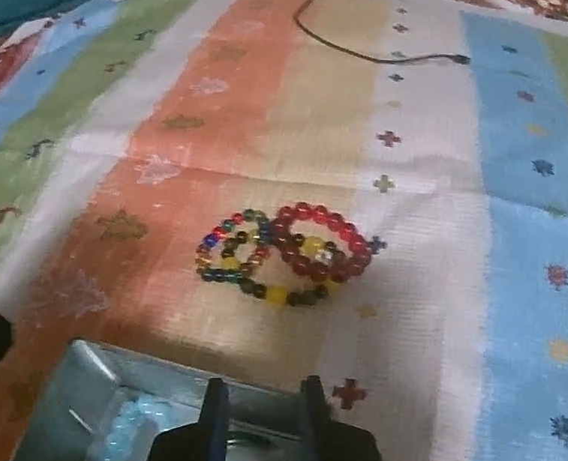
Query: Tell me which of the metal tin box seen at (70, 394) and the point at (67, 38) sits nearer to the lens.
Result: The metal tin box seen at (70, 394) is the nearer one.
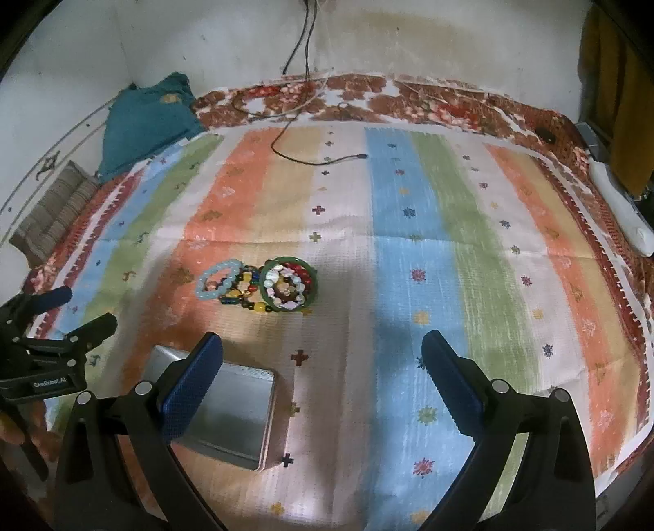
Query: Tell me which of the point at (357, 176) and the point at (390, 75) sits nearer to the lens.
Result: The point at (357, 176) is the nearer one.
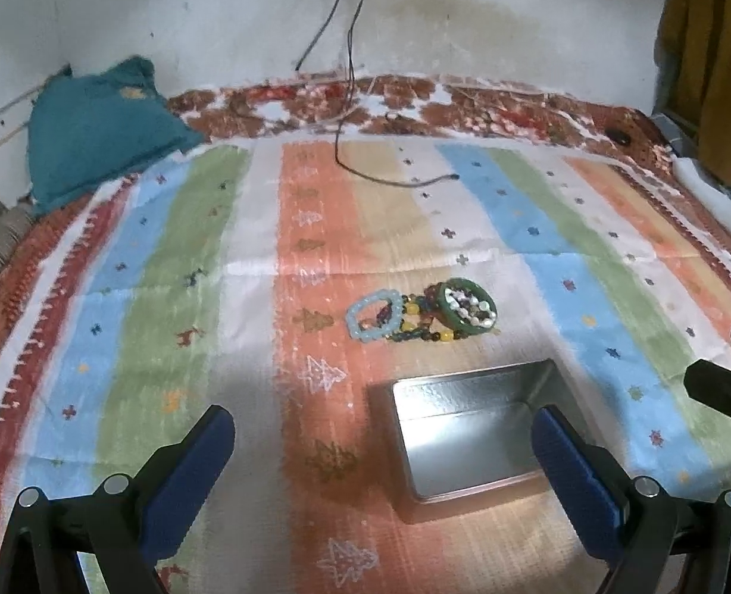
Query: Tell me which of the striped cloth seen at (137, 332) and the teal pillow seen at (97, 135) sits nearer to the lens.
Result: The striped cloth is the nearer one.
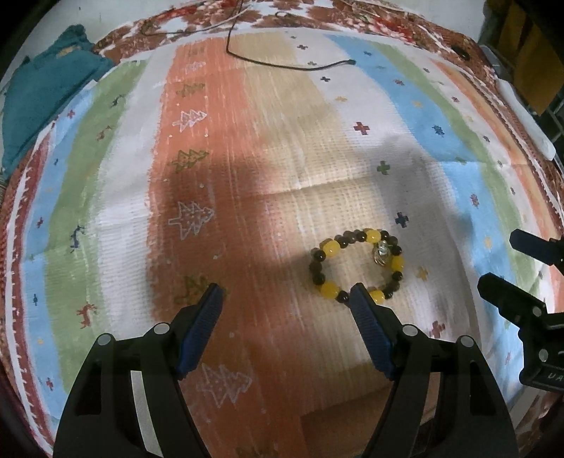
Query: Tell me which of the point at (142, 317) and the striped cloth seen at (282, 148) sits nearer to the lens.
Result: The point at (142, 317) is the nearer one.
